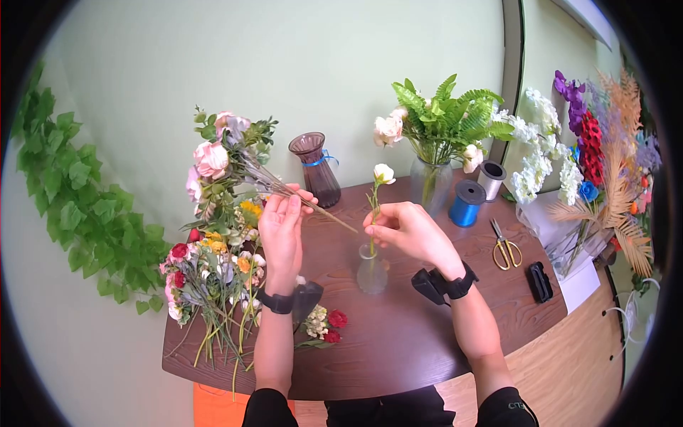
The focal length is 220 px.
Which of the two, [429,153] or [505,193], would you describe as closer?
[429,153]

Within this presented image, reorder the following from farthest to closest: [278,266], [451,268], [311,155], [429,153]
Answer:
[311,155], [429,153], [278,266], [451,268]

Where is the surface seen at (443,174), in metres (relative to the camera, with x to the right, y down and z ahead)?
(0.244, -0.096, 0.441)

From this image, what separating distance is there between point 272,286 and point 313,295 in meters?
0.069

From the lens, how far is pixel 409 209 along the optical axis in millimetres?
290

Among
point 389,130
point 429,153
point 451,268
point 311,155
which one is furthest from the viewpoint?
point 311,155

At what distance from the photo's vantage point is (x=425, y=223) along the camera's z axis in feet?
0.909

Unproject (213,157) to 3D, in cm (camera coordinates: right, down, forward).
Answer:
(-14.4, -7.1, 22.3)

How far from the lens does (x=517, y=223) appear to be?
0.473 meters

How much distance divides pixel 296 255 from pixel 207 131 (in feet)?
0.745

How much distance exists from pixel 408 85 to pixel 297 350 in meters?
0.583

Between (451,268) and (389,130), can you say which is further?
(389,130)

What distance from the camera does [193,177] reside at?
0.253 metres

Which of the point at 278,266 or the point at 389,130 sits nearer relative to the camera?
the point at 278,266

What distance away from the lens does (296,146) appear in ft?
1.855

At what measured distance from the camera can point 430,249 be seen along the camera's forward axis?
0.875 feet

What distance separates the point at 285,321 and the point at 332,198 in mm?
405

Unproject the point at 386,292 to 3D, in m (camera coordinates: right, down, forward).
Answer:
(0.117, 0.169, 0.461)

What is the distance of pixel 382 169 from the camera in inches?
12.78

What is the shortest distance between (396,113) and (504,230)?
1.455 ft

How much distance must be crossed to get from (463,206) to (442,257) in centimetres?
31.6

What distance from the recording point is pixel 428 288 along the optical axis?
295 mm

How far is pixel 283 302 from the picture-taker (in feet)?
1.055
